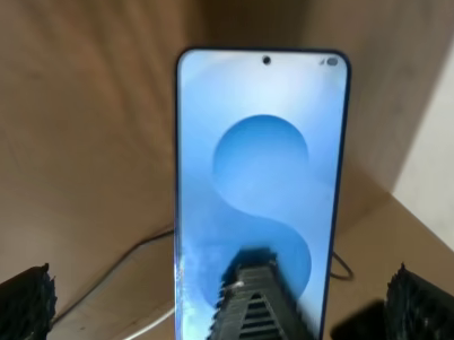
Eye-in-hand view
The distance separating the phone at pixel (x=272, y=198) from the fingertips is 6 centimeters.
